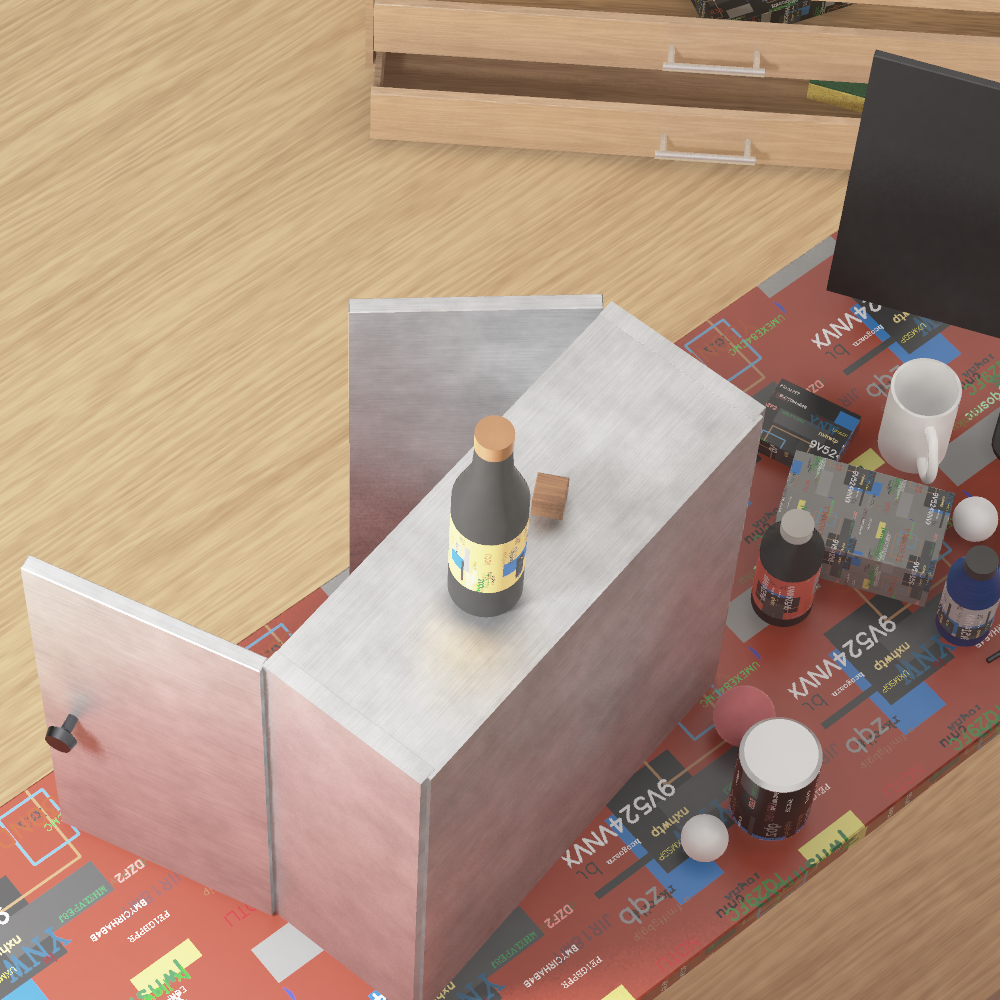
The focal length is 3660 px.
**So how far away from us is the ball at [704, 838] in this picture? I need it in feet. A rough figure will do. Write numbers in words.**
eleven feet

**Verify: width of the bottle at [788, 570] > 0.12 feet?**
yes

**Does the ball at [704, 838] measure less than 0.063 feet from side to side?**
no

